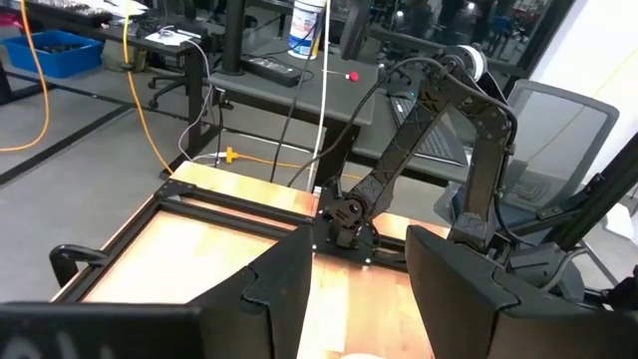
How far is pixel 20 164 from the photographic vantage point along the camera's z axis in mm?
1810

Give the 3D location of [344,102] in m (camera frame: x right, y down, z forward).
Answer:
(0.064, -0.231, 0.926)

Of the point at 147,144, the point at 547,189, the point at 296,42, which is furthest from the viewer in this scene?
the point at 147,144

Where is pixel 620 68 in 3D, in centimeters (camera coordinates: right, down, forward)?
(217.2, -83.3, 232.6)

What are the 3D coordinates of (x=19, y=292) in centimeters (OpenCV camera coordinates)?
(-118.3, 42.9, 125.0)

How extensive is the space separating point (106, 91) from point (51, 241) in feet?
5.649

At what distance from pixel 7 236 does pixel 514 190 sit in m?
2.325

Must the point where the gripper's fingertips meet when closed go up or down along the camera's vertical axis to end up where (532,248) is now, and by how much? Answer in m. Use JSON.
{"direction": "down", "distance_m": 0.073}

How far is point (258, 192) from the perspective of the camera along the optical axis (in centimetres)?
74.0

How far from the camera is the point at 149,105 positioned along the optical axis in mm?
2634

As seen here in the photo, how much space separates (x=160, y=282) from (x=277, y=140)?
2179mm

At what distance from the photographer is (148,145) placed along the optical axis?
87.49 inches

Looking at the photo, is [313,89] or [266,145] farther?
[266,145]

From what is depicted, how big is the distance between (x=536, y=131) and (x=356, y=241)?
4.131 feet

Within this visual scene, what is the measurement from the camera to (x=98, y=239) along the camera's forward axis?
1522mm

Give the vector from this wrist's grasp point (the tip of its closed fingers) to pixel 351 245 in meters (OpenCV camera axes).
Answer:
(0.047, 0.104, 0.522)

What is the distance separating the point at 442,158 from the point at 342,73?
18.52 inches

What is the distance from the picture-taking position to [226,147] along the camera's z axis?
2400 mm

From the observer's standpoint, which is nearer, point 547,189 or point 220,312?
point 220,312

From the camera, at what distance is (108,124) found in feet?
7.646

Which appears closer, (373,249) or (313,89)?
(373,249)

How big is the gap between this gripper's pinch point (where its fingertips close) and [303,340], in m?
0.434

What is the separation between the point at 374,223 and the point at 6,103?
2.871 m

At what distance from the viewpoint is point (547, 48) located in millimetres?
2803

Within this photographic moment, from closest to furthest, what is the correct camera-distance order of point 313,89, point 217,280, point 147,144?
point 217,280 → point 313,89 → point 147,144

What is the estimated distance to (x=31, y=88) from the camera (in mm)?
2450

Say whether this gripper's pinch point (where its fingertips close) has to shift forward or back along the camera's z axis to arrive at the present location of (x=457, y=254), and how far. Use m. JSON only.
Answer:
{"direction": "back", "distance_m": 0.030}
